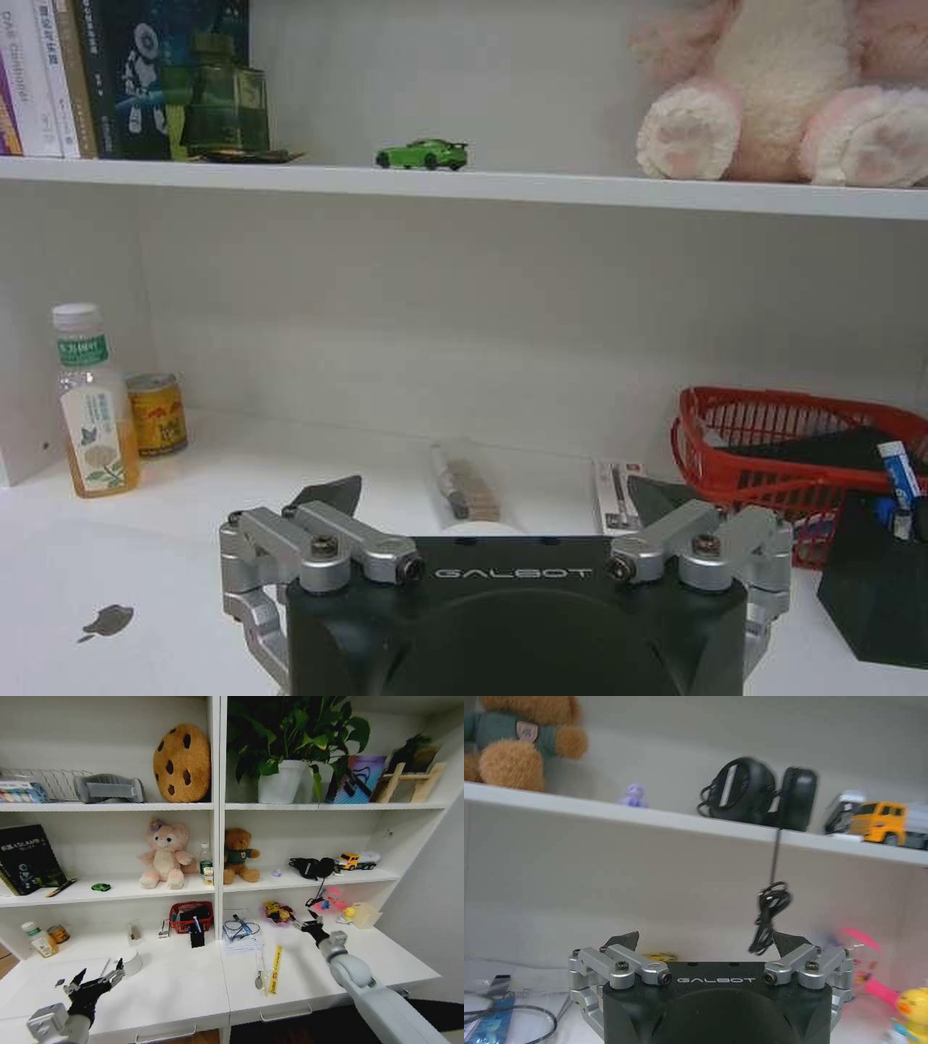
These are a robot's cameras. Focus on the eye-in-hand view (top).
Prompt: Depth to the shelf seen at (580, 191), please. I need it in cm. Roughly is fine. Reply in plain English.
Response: From the viewpoint of this photo, the shelf seen at (580, 191) is 40 centimeters away.

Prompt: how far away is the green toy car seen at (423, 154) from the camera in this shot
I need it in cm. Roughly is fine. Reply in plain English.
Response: The z-distance from the camera to the green toy car seen at (423, 154) is 46 centimeters.

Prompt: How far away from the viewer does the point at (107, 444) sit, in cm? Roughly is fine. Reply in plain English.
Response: The camera sees the point at (107, 444) at a depth of 59 centimeters.

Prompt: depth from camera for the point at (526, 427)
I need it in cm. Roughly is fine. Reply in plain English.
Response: From the viewpoint of this photo, the point at (526, 427) is 73 centimeters away.

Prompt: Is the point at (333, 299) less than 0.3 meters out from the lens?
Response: no

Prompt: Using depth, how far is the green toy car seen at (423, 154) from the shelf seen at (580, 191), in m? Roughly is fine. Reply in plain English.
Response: The green toy car seen at (423, 154) and the shelf seen at (580, 191) are 0.14 meters apart.

